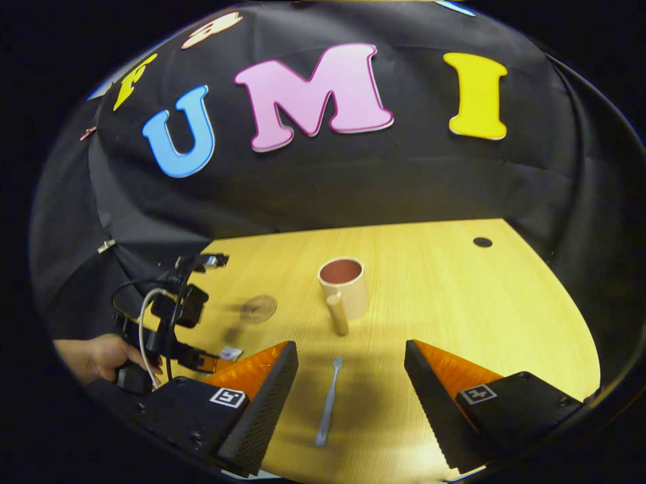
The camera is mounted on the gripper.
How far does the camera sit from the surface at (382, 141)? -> That's 0.469 metres.
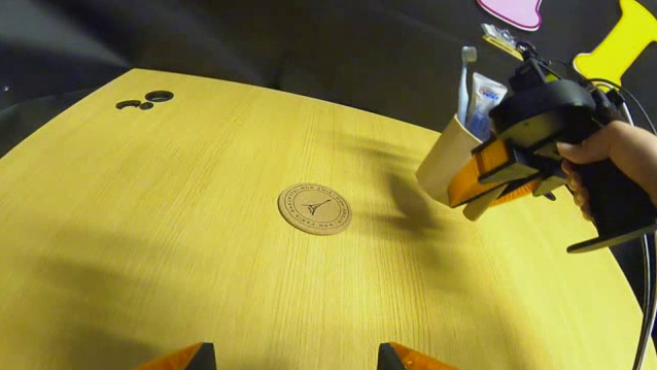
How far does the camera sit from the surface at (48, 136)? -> That's 0.359 metres.
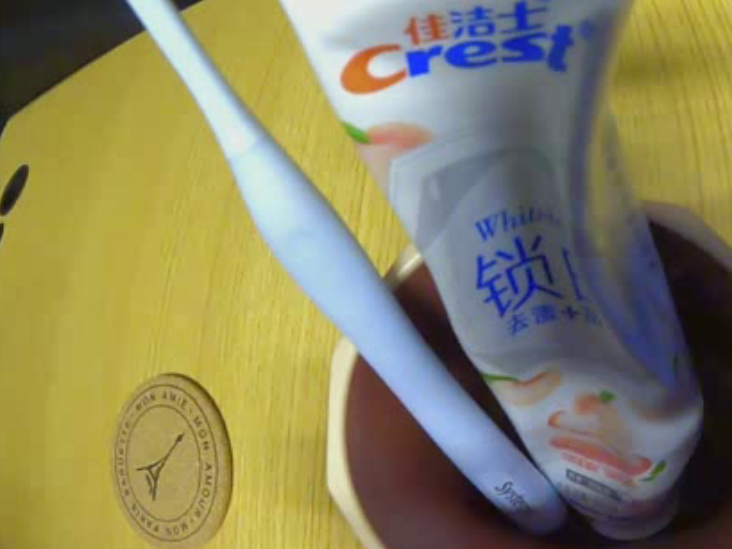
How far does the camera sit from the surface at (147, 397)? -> That's 0.264 metres.
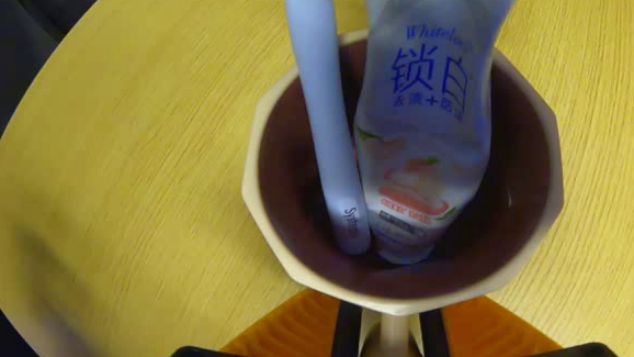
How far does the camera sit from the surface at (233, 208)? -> That's 0.228 metres.
